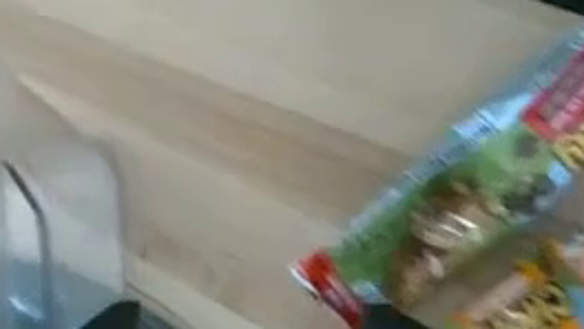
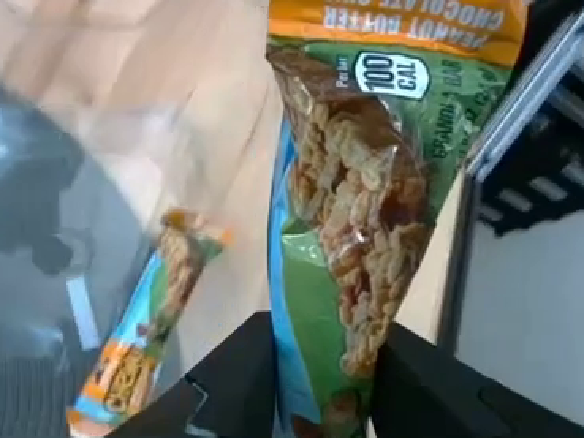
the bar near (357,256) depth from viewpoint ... 8.2 centimetres
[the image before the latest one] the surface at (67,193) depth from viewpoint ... 27.7 centimetres
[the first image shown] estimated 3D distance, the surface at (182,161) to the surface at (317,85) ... 5.7 centimetres
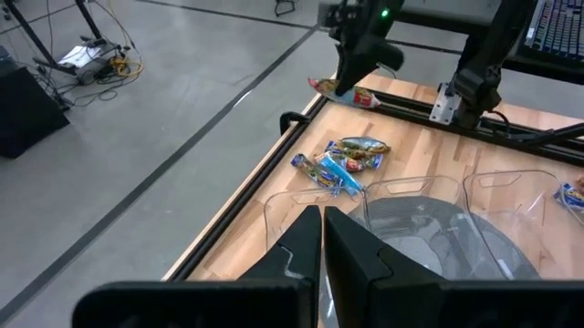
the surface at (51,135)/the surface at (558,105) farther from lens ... the surface at (51,135)
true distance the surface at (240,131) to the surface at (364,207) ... 158.5 centimetres
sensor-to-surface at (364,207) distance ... 60.7 centimetres
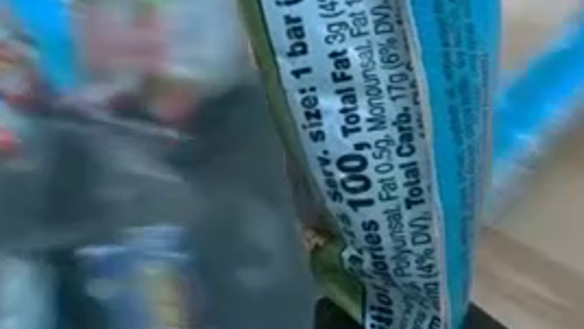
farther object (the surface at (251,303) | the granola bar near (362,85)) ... the surface at (251,303)
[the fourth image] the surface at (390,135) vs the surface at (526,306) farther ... the surface at (526,306)
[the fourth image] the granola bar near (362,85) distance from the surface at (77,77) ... 26.9 centimetres
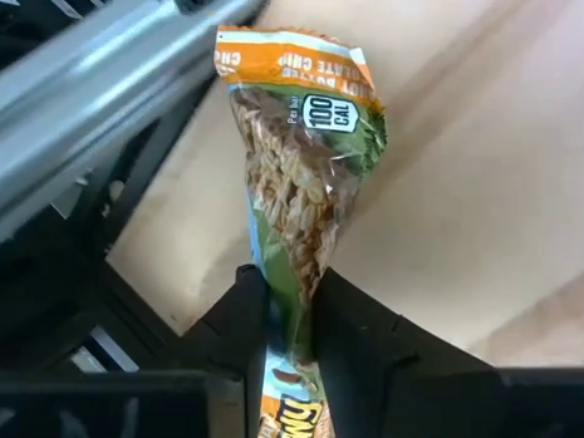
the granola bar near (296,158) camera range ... 8.2 centimetres
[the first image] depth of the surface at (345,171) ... 25.6 centimetres
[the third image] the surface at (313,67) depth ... 252.5 centimetres
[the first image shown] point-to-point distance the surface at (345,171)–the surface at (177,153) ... 6.3 centimetres
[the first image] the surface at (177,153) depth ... 27.0 centimetres
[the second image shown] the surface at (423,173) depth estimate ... 7.9 centimetres
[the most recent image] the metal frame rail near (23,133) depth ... 7.6 centimetres
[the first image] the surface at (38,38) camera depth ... 29.2 centimetres
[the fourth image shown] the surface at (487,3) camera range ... 8.5 centimetres
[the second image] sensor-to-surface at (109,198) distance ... 29.3 centimetres
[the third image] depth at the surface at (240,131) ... 206.7 centimetres
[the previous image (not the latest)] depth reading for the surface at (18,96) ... 35.9 centimetres
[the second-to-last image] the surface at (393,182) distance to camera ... 8.3 centimetres
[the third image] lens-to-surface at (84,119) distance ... 230.4 centimetres
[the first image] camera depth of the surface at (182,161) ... 26.9 centimetres
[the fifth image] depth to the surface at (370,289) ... 11.2 centimetres
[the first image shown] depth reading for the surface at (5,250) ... 27.9 centimetres
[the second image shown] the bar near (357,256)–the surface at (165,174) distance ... 25.2 centimetres
